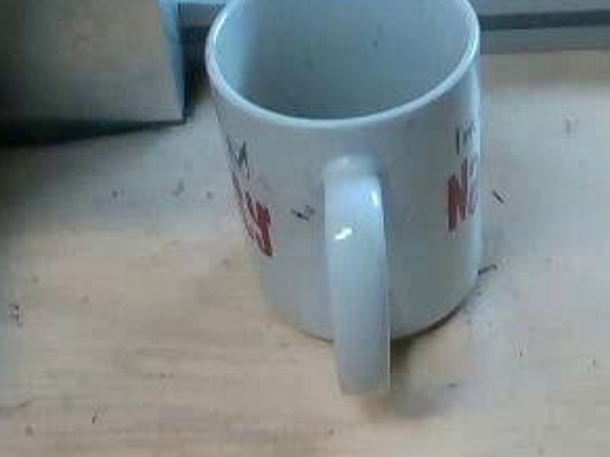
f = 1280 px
(1) What's the depth of point column 416, row 420 in this frame (cm)? Round it.
Solution: 40 cm
(2) how far is the white mug @ column 344, row 181 from point column 455, row 237 in real life
(in cm) Round it.
Solution: 6 cm
(3) What depth would a depth sensor at the camera report for point column 587, row 103 (cm)? Round it.
Solution: 50 cm
(4) Find the distance between the white mug @ column 344, row 181 and the camera. (in cm) Round it.
Solution: 36 cm
